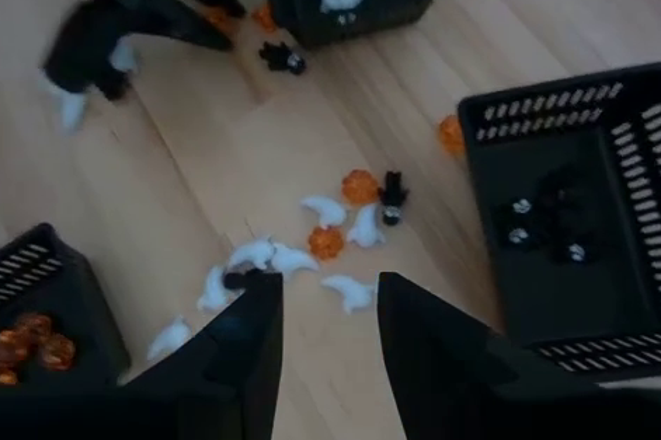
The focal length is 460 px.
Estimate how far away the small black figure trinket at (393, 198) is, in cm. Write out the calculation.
Real size ≈ 3.5 cm
Endpoints: (393, 171), (393, 224)
Size in the image = 224 − 171 = 53 px
Distance = focal length × real size ÷ size in the image = 460 × 3.5 ÷ 53 = 30.4 cm
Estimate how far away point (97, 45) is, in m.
0.255
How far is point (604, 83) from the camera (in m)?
0.253
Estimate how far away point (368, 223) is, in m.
0.293
